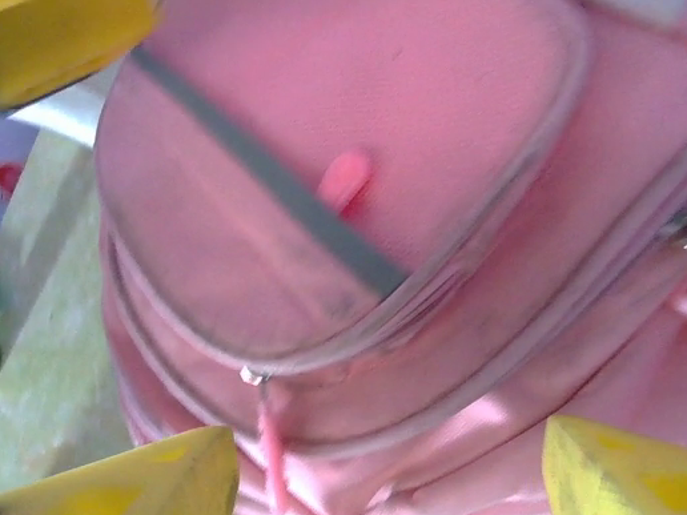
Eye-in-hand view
the spot at pixel [254, 105] z distance from camera (inches): 7.6
distance from camera to the spot at pixel [545, 28] (inches): 5.3
the spot at pixel [405, 455] depth from viewpoint (inches): 6.2
more remote of the spot at pixel [139, 107] and the spot at pixel [81, 232]: spot at pixel [81, 232]
the spot at pixel [678, 167] z distance from camera (inches): 4.8
